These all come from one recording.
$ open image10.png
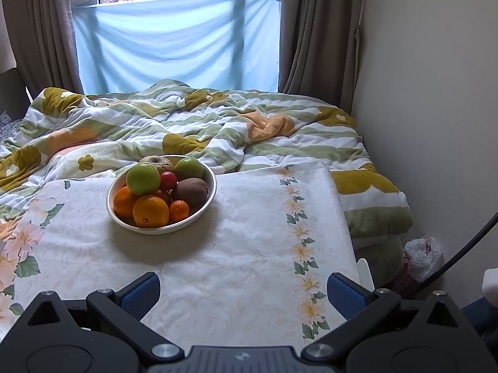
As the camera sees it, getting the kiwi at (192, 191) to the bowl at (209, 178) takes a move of 24 millimetres to the right, 25 millimetres up and 39 millimetres forward.
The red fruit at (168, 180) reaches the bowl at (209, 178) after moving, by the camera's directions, 61 millimetres to the right, 8 millimetres up and 48 millimetres forward.
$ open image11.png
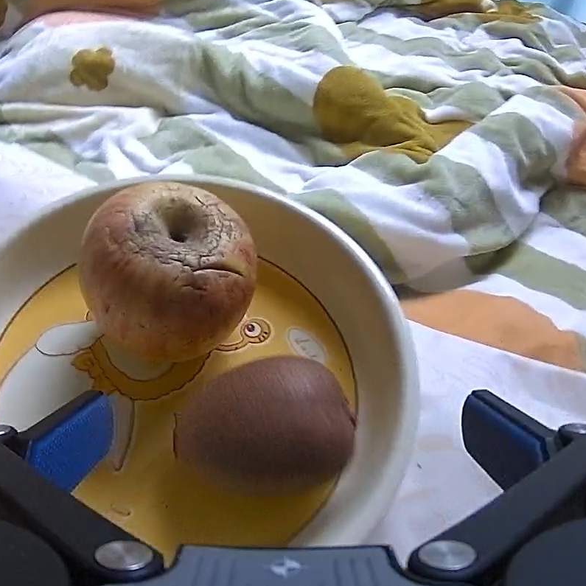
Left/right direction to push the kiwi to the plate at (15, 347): left.
